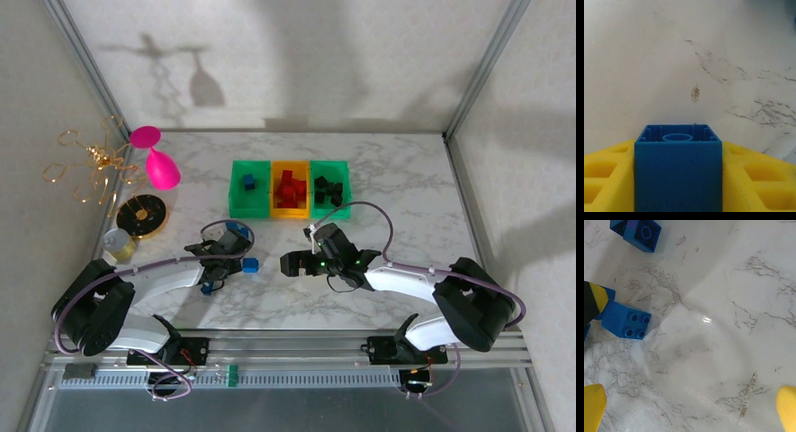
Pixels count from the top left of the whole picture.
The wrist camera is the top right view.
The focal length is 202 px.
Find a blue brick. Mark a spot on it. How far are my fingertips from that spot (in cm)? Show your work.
Where the fingertips would meet: at (679, 150), depth: about 9.5 cm
Blue brick: at (677, 175), depth: about 7.4 cm
Ahead = object depth - fingertip depth = 7.4 - 9.5 = -2.1 cm
Right of the fingertips: about -0.1 cm
Down from the fingertips: about 0.3 cm
Straight-line distance = sqrt(ahead^2 + right^2 + down^2) = sqrt((-2.1)^2 + (-0.1)^2 + 0.3^2) = 2.1 cm
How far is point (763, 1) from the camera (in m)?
0.10
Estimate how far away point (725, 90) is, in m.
0.10
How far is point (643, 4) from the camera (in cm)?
10.2
